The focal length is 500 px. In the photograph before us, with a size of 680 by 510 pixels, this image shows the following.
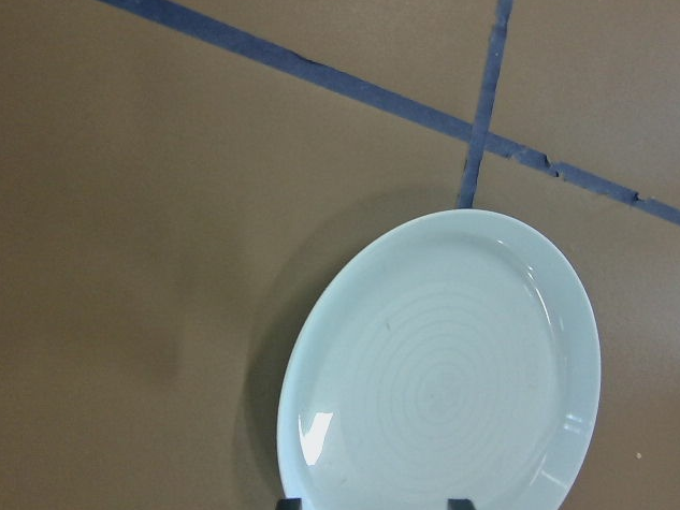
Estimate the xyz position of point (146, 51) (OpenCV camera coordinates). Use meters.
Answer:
(-0.073, -0.077, 0.188)

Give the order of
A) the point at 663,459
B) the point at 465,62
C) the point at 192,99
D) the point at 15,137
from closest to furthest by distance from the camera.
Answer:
1. the point at 15,137
2. the point at 192,99
3. the point at 465,62
4. the point at 663,459

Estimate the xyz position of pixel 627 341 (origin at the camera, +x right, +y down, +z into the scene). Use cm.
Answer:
(18.2, 5.5, 31.5)

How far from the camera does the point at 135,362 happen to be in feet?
0.63

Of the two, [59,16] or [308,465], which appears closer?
[59,16]

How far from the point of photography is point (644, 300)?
1.047ft

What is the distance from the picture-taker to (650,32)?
0.30 metres

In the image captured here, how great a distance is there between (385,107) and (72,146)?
0.431 feet

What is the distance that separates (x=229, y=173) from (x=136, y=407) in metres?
0.10

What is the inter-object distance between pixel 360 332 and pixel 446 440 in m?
0.08

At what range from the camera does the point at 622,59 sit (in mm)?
297

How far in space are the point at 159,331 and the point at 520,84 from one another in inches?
8.53

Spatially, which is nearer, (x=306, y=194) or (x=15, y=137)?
(x=15, y=137)

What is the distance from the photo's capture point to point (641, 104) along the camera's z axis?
0.31 metres

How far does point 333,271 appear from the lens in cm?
22.6

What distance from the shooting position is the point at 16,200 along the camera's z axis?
174 millimetres

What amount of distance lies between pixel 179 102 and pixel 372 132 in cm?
8.5

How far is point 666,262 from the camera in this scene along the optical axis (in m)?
0.33

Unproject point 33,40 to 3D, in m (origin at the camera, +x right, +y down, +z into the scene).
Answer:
(-0.106, -0.074, 0.173)

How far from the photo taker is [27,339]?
0.18 meters

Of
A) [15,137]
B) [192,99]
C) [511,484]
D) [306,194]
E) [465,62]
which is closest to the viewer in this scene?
[15,137]

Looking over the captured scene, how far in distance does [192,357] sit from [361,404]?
3.20 inches
